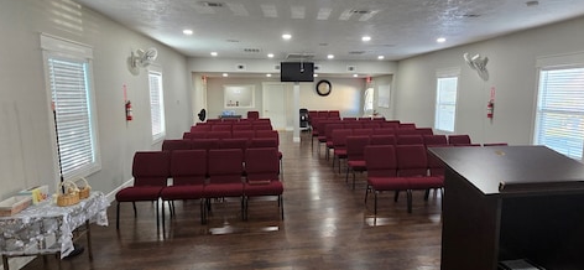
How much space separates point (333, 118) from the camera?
1037 cm

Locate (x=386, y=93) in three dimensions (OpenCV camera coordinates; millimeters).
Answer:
(3408, -1482, 11557)

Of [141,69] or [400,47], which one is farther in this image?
[400,47]

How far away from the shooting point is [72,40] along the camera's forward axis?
13.0 ft

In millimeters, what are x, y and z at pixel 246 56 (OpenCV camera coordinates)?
(-1253, -2220, 9349)

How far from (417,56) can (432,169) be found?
5598 mm

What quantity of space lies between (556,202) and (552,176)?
0.92 ft

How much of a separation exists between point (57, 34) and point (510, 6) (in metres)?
5.20

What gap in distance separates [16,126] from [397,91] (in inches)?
388

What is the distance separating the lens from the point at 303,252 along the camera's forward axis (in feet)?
10.6

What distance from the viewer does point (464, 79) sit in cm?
713

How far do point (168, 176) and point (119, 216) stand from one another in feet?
2.47

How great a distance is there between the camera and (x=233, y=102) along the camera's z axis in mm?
13028

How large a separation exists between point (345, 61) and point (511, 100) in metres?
5.48

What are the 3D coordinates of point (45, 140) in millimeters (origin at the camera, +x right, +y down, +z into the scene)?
(-2465, 56, 3430)

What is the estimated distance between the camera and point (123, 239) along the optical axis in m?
3.61

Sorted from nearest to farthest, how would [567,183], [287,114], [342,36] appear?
[567,183], [342,36], [287,114]

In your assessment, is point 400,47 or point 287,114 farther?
point 287,114

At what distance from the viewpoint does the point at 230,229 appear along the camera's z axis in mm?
3794

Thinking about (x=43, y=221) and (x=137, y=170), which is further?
(x=137, y=170)

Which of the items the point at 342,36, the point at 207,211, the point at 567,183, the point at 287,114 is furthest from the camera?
the point at 287,114

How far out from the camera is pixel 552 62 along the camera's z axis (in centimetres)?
473

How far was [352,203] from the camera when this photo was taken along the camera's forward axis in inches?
180
